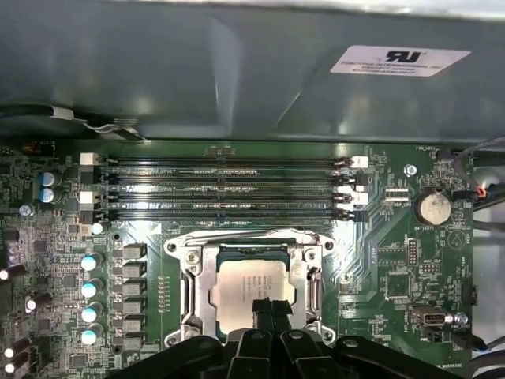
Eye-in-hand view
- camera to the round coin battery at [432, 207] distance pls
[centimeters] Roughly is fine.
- 19 cm.
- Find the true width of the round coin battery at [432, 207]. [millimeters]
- 24 mm.
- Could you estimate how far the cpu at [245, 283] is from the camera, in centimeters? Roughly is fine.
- 18 cm.
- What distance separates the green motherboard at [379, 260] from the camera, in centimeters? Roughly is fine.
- 20 cm.
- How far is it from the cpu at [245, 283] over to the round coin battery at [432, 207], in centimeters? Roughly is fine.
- 12 cm.
